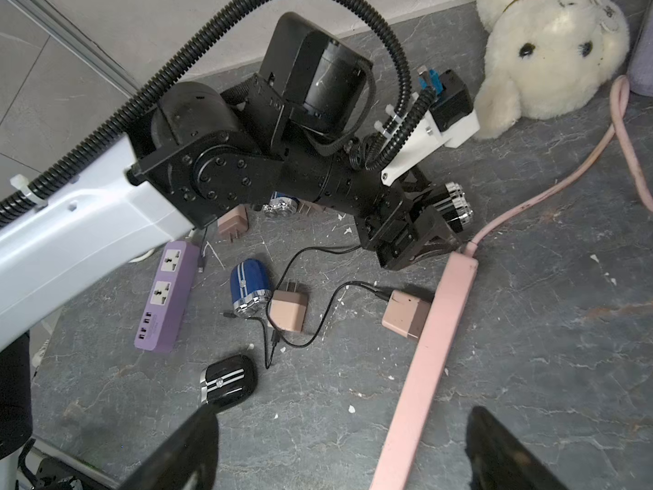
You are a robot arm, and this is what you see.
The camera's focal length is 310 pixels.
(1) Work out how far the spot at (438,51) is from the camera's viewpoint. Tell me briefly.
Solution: Approximately 45.2 centimeters.
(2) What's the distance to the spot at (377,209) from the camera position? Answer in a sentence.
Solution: It's roughly 28.0 centimeters from the lens.
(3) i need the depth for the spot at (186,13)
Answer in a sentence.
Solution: The camera is 60.0 centimeters from the spot at (186,13).
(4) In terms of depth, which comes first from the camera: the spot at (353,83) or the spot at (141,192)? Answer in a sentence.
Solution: That would be the spot at (141,192).
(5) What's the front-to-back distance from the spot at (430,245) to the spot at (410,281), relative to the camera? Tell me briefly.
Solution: Estimated 8.1 centimeters.
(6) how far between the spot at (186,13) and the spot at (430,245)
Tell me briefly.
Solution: Somewhere around 63.3 centimeters.
